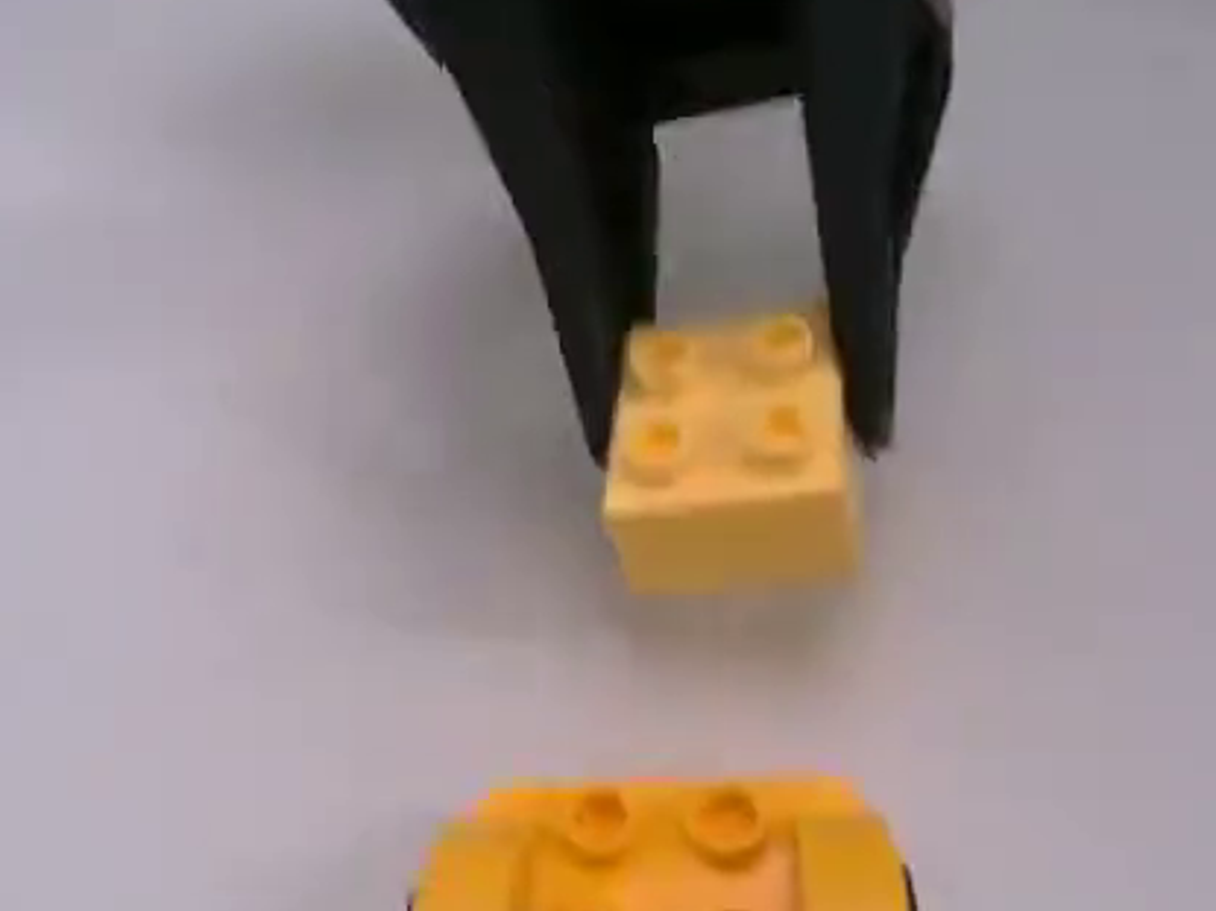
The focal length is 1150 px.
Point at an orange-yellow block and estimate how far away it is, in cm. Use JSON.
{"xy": [731, 464], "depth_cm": 15.0}
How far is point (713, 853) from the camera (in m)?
0.13
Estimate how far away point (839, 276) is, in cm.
15.2
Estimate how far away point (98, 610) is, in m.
0.20
